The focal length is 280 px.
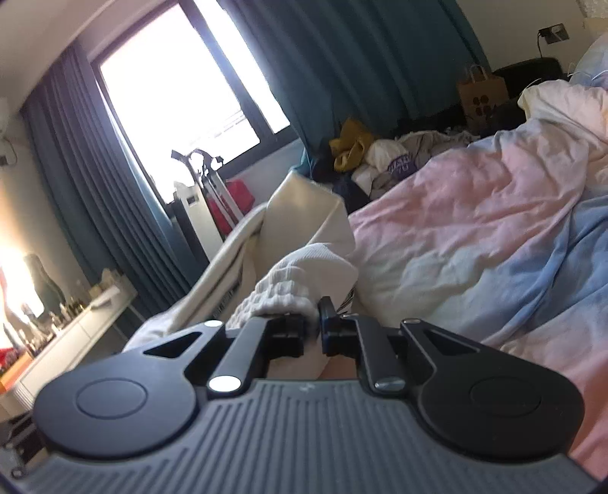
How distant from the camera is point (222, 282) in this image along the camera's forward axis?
1.121 feet

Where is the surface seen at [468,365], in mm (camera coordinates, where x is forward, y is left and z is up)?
(57, -40, -32)

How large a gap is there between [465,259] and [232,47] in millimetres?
1836

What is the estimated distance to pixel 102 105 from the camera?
1.331m

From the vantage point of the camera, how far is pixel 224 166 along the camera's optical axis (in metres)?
1.616

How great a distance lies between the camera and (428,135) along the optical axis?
105.8 cm

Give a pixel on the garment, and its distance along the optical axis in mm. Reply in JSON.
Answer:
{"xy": [300, 213], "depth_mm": 346}

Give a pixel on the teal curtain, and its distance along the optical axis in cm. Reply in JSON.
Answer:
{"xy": [361, 57], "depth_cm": 135.0}

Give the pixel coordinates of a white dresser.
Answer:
(68,334)

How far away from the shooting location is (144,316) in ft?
5.308

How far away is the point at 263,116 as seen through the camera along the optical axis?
1.626m

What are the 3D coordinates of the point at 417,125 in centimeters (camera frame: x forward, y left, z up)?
(129.7, -56.0, 56.5)

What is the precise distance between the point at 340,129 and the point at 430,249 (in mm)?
1201

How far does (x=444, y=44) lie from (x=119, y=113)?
2.244m

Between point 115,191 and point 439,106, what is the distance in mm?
2090

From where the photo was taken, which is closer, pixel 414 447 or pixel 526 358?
pixel 414 447

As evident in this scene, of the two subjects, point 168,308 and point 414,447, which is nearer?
point 414,447

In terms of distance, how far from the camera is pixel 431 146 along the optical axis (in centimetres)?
104.4

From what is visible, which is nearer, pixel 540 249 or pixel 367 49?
pixel 540 249

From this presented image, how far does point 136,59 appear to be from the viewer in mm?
1428
